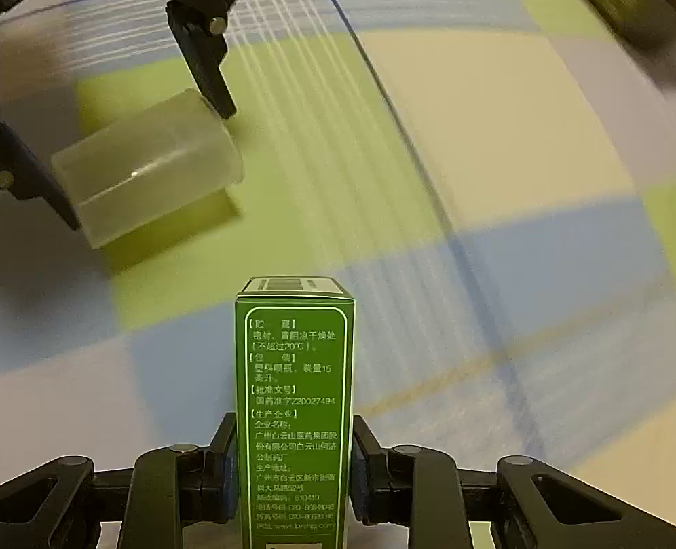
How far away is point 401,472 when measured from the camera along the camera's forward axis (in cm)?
9.8

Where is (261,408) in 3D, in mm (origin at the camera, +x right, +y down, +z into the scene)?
(-17, 30, 111)

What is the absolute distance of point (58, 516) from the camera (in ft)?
0.204

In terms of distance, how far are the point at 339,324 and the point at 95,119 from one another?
0.194 meters

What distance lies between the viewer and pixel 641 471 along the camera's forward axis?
26.0 cm

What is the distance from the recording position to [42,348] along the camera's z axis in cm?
18.9

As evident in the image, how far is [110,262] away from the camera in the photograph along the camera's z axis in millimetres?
211

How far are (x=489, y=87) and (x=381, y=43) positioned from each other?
7.8 centimetres

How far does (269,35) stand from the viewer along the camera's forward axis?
0.280m

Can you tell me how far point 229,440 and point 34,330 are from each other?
5.13 inches

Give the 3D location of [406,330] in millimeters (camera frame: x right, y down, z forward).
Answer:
(33, 27, 243)

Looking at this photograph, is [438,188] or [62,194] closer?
[62,194]

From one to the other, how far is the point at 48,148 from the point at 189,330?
0.390 feet

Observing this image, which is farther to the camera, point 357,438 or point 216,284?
point 216,284

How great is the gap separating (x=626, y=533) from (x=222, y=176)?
19.0cm

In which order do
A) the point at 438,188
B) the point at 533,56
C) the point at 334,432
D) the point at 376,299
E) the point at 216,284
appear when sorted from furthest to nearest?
1. the point at 533,56
2. the point at 438,188
3. the point at 376,299
4. the point at 216,284
5. the point at 334,432

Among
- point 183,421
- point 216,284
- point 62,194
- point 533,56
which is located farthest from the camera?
point 533,56

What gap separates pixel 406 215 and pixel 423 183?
0.024 m

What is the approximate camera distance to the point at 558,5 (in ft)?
1.284

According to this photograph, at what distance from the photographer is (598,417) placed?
26.2 cm

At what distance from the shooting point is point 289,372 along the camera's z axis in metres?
0.111

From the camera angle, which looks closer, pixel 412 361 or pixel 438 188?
pixel 412 361

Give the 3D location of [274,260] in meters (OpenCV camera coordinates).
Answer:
(-0.029, -0.006, 0.235)
